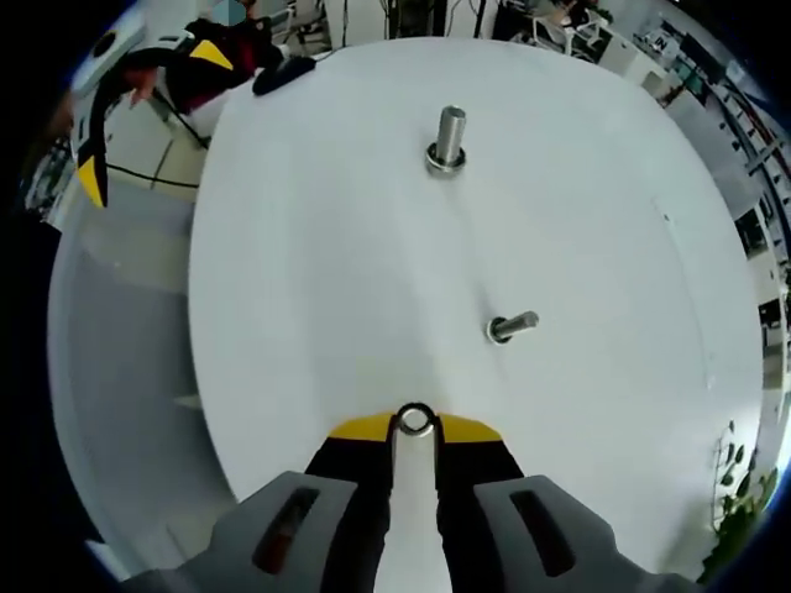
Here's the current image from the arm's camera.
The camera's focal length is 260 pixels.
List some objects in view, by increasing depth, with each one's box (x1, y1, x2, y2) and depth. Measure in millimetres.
- silver metal bolt: [486, 311, 539, 345]; 169 mm
- silver metal bolt: [426, 105, 466, 177]; 193 mm

